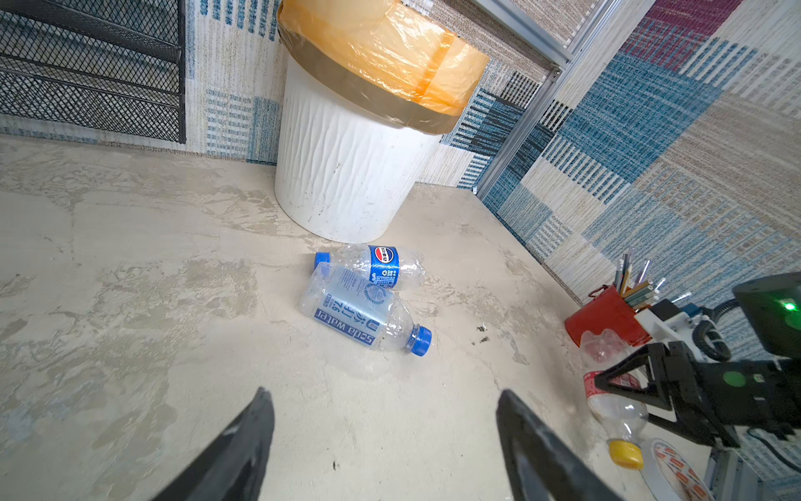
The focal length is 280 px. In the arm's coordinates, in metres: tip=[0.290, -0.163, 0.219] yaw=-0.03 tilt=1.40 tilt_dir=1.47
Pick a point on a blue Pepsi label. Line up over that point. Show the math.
Blue Pepsi label: at (385, 263)
Spot straight below the gripper: below the image
Error right in the image ≈ 0.064 m
Error up in the image ≈ 0.245 m
Image right, in the arm's axes = (cos(yaw), sin(yaw)) = (cos(-0.03), sin(-0.03)) = (1.000, -0.030)
Image up, in the arm's axes = (-sin(yaw), cos(yaw)) = (0.030, 1.000)
Move = error right * image right + error up * image up = 0.064 * (1.000, -0.030) + 0.245 * (0.030, 1.000) = (0.071, 0.243) m
New position = tip + move = (0.290, -0.163) + (0.071, 0.243) = (0.361, 0.080) m
Distance to move = sqrt(0.071^2 + 0.243^2) = 0.253 m
Already lined up (within 0.02 m)? 0.253 >= 0.02, so no
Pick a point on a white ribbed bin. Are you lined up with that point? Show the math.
White ribbed bin: at (351, 160)
Spot straight below the gripper: below the image
Error right in the image ≈ -0.019 m
Error up in the image ≈ 0.304 m
Image right, in the arm's axes = (cos(yaw), sin(yaw)) = (cos(-0.03), sin(-0.03)) = (1.000, -0.030)
Image up, in the arm's axes = (-sin(yaw), cos(yaw)) = (0.030, 1.000)
Move = error right * image right + error up * image up = -0.019 * (1.000, -0.030) + 0.304 * (0.030, 1.000) = (-0.010, 0.305) m
New position = tip + move = (0.290, -0.163) + (-0.010, 0.305) = (0.280, 0.142) m
Distance to move = sqrt((-0.010)^2 + 0.305^2) = 0.305 m
Lined up (within 0.02 m)? 0.305 >= 0.02, so no
